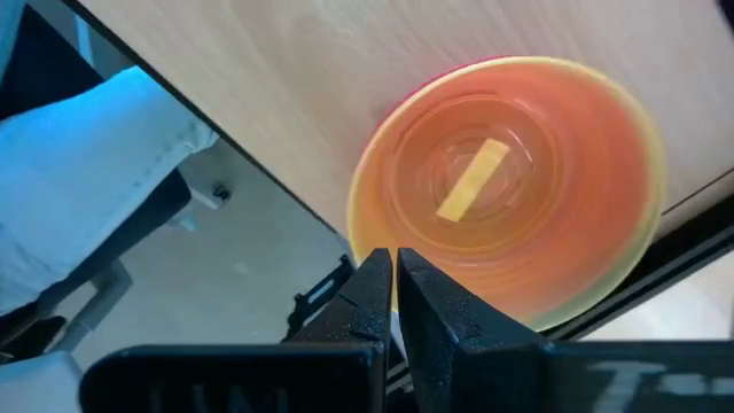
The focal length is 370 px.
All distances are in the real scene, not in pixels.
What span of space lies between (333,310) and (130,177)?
24.05 inches

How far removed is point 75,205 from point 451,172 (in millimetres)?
594

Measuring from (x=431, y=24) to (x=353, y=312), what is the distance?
0.457 feet

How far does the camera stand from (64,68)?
0.589 m

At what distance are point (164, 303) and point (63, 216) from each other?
0.793 meters

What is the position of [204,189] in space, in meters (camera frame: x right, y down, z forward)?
(-0.449, -0.045, 1.053)

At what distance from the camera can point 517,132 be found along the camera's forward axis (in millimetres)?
171

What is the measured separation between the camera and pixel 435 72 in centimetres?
17.1

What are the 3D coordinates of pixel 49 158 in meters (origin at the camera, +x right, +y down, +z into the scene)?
(-0.433, -0.065, 0.511)

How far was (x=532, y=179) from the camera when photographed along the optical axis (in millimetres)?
177

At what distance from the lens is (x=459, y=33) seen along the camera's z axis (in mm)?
164

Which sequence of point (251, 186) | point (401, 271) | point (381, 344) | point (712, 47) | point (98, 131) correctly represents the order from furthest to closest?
1. point (251, 186)
2. point (98, 131)
3. point (712, 47)
4. point (401, 271)
5. point (381, 344)

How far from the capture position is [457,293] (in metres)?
0.076

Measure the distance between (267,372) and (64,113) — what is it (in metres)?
0.652

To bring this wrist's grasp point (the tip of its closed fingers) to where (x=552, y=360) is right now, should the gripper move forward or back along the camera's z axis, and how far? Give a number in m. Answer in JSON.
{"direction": "back", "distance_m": 0.074}

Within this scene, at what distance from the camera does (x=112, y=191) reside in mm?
564

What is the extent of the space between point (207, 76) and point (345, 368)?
0.170 meters

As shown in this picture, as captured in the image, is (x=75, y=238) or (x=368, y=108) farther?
(x=75, y=238)

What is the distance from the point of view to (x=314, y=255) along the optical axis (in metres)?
1.117

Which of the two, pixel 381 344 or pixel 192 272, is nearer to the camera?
pixel 381 344

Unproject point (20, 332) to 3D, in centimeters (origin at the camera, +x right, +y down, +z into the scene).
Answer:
(-64.6, 23.7, 69.8)

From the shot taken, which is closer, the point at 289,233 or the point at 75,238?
the point at 75,238

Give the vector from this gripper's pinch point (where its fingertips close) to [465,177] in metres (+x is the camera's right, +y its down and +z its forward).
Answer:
(0.038, -0.032, 0.072)

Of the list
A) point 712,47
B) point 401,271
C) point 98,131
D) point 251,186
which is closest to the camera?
point 401,271

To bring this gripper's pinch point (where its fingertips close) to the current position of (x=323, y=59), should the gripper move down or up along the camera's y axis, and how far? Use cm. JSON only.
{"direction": "up", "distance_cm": 8.4}

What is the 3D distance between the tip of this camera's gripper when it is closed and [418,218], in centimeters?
8.1

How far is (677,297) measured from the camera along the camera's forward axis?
242 millimetres
